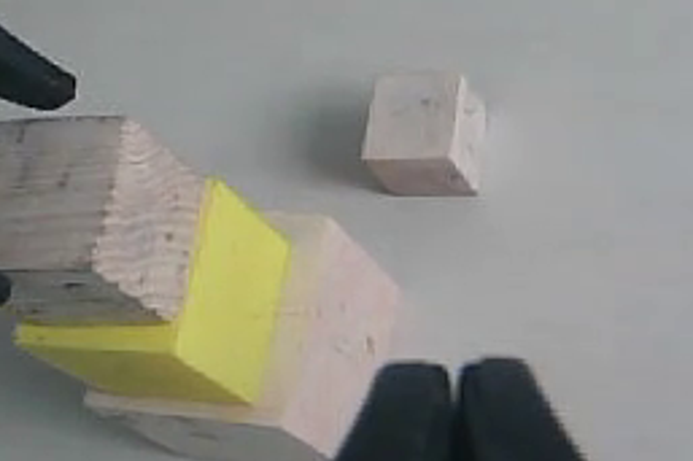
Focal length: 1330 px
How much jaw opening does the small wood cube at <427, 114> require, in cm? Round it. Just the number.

5

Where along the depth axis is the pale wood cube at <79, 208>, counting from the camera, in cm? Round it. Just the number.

39

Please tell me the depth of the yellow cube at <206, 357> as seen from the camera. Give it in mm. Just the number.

427

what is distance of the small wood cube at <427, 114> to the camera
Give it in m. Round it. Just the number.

0.54

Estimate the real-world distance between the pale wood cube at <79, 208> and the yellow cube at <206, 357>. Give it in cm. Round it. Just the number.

7

